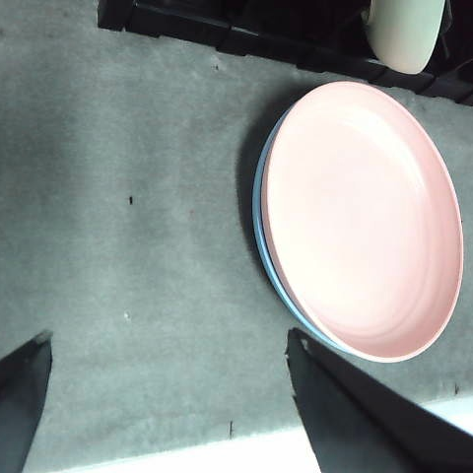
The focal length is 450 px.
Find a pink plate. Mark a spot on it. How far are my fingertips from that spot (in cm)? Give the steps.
Where the fingertips would meet: pixel (174, 344), depth: about 12.3 cm
Pink plate: pixel (362, 221), depth: about 35.2 cm
Forward = object depth - fingertip depth = 35.2 - 12.3 = 22.9 cm
Right of the fingertips: about 14.9 cm
Down from the fingertips: about -4.2 cm
Total distance = sqrt(forward^2 + right^2 + down^2) = sqrt(22.9^2 + 14.9^2 + (-4.2)^2) = 27.6 cm
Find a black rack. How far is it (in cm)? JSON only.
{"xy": [315, 34], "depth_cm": 34.1}
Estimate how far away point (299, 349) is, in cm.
11.0
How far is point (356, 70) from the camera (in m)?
0.371
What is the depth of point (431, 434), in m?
0.074
